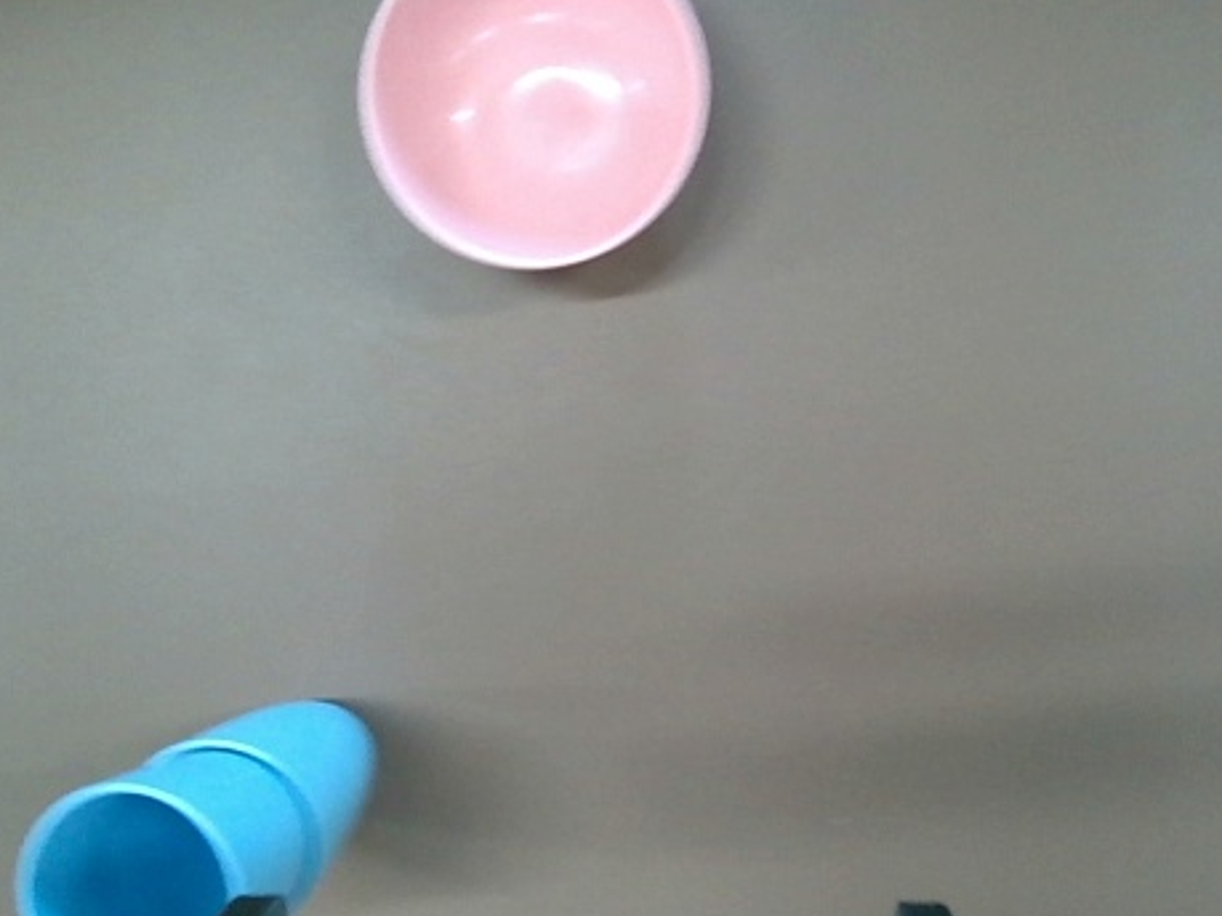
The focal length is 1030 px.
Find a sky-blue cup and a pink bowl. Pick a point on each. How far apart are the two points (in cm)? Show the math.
Sky-blue cup: pixel (246, 808), depth ≈ 36.0 cm
Pink bowl: pixel (536, 67), depth ≈ 43.9 cm
Offset across the image ≈ 31.1 cm
Depth offset = 43.9 - 36.0 = 7.9 cm
Distance = sqrt(offset across the image^2 + depth offset^2) = sqrt(31.1^2 + 7.9^2) = 32.1 cm
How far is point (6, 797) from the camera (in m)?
0.51
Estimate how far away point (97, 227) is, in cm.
46.9
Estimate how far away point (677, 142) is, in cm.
40.9
